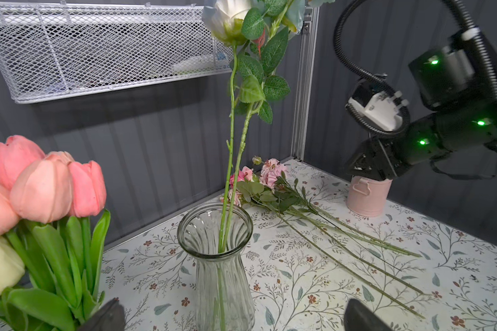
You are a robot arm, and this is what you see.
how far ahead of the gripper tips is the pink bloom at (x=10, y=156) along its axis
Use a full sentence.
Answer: The pink bloom at (x=10, y=156) lies ahead of the gripper tips, along the gripper axis, by 89 mm.
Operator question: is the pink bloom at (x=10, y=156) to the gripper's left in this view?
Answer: Yes
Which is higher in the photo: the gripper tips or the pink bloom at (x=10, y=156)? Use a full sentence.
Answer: In the photo, the pink bloom at (x=10, y=156) appears higher than the gripper tips.
